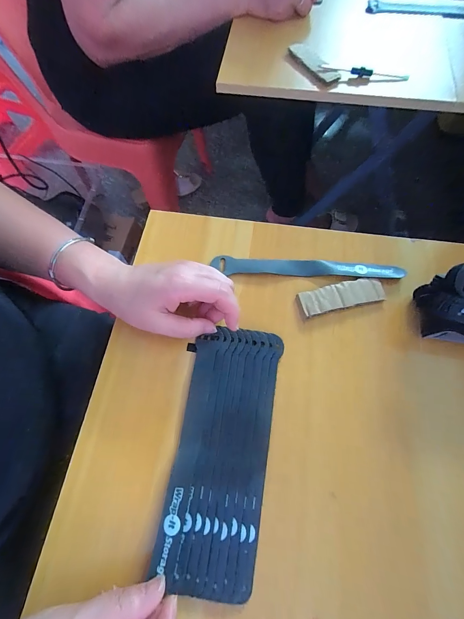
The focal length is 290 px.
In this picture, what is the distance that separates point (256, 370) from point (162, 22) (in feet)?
1.646

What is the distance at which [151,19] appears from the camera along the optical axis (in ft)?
1.332

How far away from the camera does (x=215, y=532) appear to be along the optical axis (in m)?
0.222

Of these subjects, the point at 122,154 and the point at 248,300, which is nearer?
the point at 248,300

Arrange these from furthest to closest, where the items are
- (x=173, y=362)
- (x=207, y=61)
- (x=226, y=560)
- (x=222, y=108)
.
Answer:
1. (x=222, y=108)
2. (x=207, y=61)
3. (x=173, y=362)
4. (x=226, y=560)

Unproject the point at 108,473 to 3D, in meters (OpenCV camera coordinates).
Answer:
(-0.104, 0.138, 0.246)

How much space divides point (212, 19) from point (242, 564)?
0.663 metres

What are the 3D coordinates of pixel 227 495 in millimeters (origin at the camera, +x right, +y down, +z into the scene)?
(-4, 147, 231)

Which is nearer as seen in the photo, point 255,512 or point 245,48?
point 255,512

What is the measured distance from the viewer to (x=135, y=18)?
396 millimetres

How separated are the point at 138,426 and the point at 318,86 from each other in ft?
1.531

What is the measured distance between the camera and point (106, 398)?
0.270m

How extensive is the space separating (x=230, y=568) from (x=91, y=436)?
15.2 centimetres

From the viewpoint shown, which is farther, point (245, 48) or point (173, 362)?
point (245, 48)

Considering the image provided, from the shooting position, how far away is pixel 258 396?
26.3 cm

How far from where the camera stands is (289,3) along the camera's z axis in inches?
17.12

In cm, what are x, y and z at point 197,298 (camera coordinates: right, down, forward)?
(-2.9, -0.9, 24.4)

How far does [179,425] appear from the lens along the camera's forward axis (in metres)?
0.268

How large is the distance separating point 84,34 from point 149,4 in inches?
4.10

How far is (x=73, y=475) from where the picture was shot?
242mm

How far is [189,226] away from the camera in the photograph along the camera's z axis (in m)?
0.351

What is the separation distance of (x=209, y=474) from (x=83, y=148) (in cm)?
76.6

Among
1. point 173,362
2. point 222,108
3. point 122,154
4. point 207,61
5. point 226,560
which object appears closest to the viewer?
point 226,560
